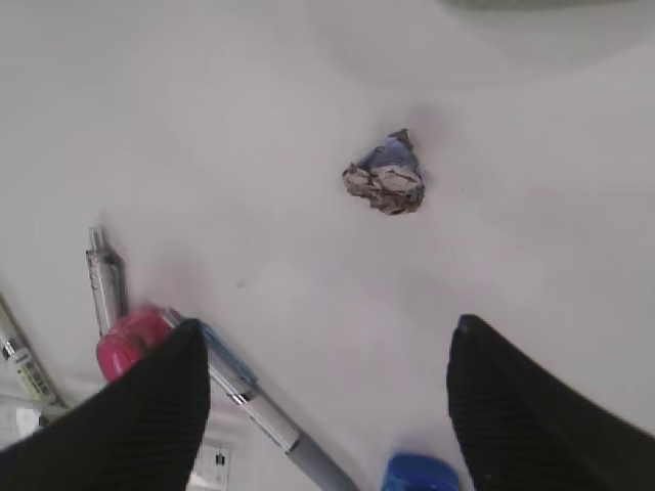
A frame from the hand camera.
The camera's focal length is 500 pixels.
Which sits further from the lens, the crumpled paper near x=386, y=177 or the spot at x=86, y=325?
Of the spot at x=86, y=325 and the crumpled paper near x=386, y=177, the one with the larger depth is the spot at x=86, y=325.
closer one? the spot at x=197, y=101 / the spot at x=561, y=413
Depth-wise, of the spot at x=197, y=101 and the spot at x=561, y=413, the nearer is the spot at x=561, y=413.
What's the 3D distance the crumpled paper near x=386, y=177 to the spot at x=338, y=308?
Between the crumpled paper near x=386, y=177 and the spot at x=338, y=308, the distance is 2.9 inches.
Let me know the depth of the spot at x=324, y=118.
The depth of the spot at x=324, y=118 is 9.3 inches.
Is the spot at x=338, y=308 nearer than 20 inches to the camera or not? Return a boolean.
true
